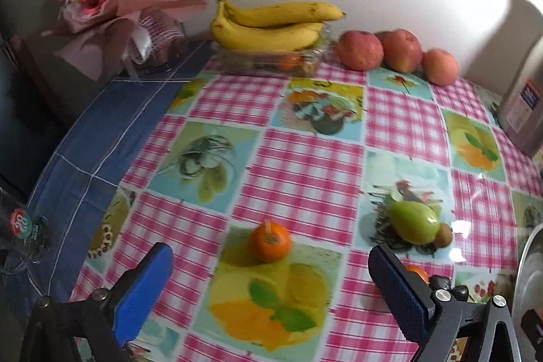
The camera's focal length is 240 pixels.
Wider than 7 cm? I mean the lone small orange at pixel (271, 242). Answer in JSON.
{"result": false}

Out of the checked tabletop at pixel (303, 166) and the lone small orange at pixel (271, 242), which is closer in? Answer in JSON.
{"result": "lone small orange"}

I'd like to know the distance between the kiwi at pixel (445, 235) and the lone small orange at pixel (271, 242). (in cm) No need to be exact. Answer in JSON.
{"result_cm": 17}

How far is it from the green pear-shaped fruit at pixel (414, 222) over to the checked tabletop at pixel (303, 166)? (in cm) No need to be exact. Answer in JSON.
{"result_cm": 13}

